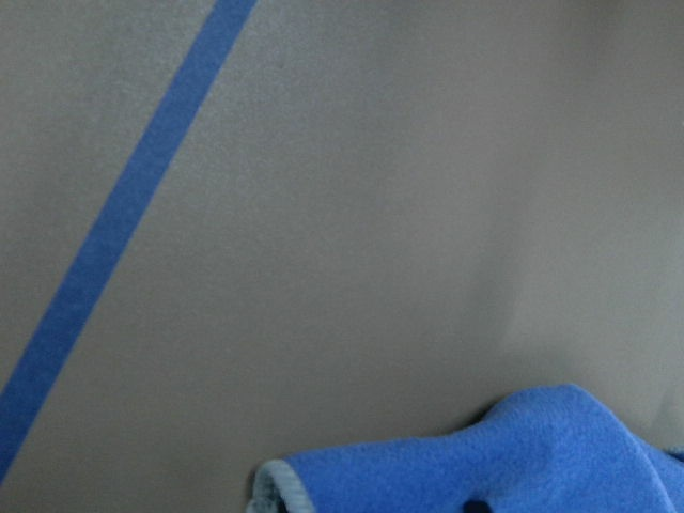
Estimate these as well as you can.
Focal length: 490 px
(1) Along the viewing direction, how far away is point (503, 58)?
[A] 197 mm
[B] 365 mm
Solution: A
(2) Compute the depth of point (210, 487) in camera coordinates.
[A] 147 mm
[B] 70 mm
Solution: A
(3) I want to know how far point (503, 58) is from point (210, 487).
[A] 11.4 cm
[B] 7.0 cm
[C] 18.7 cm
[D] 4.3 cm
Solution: C
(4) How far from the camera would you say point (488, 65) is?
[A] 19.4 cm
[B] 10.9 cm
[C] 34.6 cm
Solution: A
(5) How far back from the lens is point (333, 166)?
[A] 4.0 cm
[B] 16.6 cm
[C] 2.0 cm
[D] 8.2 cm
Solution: B
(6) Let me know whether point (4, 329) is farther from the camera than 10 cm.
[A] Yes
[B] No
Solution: A
